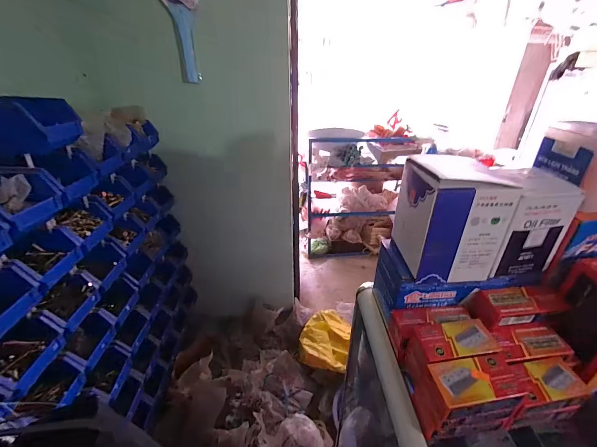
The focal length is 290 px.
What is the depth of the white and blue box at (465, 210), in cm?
45.3
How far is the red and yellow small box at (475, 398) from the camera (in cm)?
38.7
